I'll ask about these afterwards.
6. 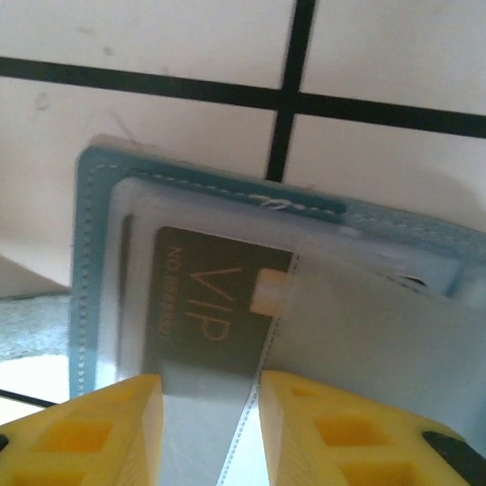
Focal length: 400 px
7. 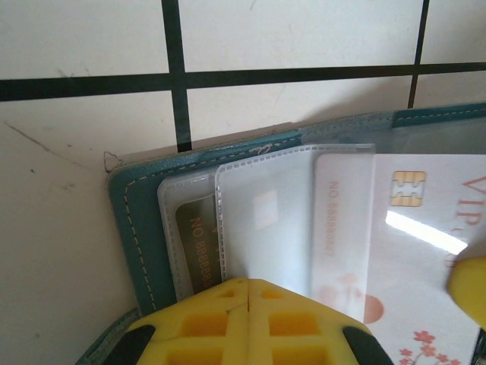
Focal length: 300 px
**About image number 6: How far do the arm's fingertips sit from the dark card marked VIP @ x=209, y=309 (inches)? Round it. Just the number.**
1

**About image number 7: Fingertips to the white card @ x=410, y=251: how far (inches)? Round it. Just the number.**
2

